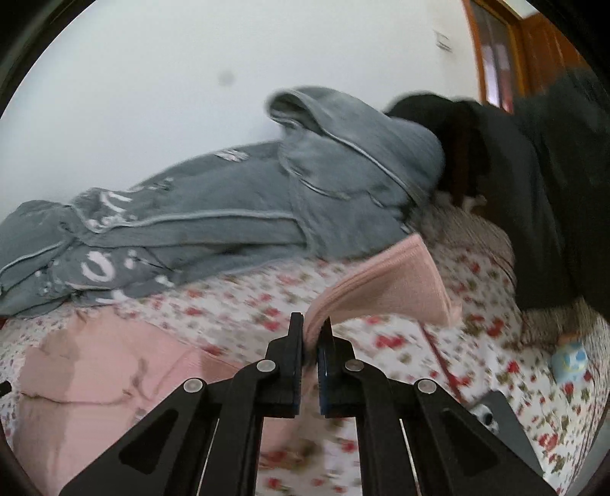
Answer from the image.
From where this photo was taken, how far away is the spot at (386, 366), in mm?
Roughly 228 millimeters from the viewpoint.
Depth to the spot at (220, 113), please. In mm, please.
582 millimeters.
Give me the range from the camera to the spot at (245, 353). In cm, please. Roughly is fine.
It's about 27 centimeters away.
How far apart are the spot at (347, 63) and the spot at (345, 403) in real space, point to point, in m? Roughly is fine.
They're about 0.89 meters apart.
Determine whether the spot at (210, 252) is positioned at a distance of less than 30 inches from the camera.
yes
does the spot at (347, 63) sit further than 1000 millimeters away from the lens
no
